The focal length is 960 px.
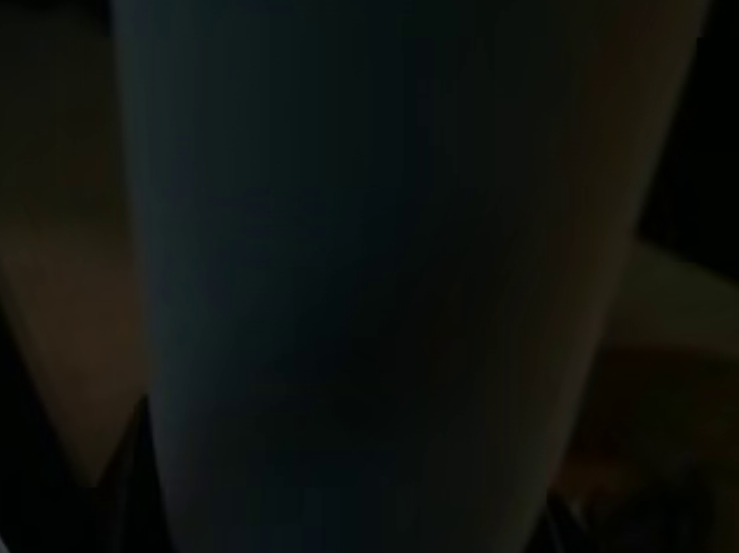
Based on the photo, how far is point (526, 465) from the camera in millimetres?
64

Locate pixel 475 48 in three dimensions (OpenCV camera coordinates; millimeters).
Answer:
(5, -12, 52)

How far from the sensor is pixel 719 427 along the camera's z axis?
0.874 metres

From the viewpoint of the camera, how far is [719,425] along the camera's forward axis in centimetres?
87.4

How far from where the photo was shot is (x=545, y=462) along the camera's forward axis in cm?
6.6

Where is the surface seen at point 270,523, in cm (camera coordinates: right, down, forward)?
(-0.6, 1.6, 6.2)

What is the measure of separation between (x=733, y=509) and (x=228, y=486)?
88.9 centimetres

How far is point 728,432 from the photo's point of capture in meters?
0.876

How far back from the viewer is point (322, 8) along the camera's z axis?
51mm

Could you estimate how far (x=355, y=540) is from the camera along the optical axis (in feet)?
0.201

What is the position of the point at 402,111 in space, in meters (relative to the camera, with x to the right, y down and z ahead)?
(0.002, -0.009, 0.053)

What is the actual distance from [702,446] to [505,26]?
0.889 m

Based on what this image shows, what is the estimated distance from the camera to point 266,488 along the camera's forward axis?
0.198ft

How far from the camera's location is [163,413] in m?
0.063
